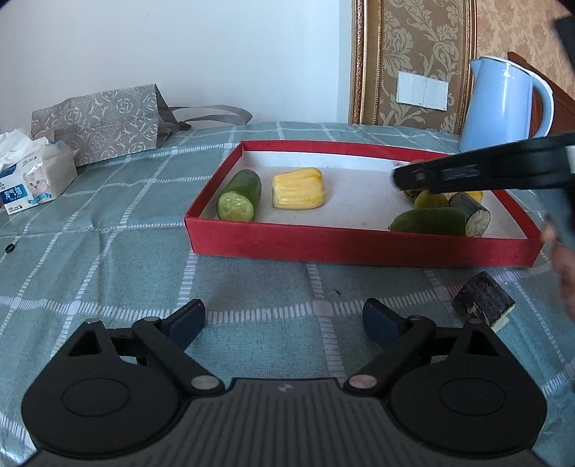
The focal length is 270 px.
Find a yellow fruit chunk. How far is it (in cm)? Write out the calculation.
Location: (298, 188)
Edges: (272, 188), (325, 188)
Size in pixels = 325 - 272 = 53 px
Real size ≈ 4.8 cm
Distance = focal length × real size / size in pixels = 270 × 4.8 / 53 = 24.5 cm
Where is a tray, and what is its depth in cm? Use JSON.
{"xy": [359, 248], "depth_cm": 17.8}
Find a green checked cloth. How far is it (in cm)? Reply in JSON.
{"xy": [108, 259], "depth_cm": 19.3}
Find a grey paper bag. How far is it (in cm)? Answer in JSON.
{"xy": [101, 122], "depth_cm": 35.7}
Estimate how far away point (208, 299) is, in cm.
16.6
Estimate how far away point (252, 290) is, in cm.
17.3
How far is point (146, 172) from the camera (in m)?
0.339
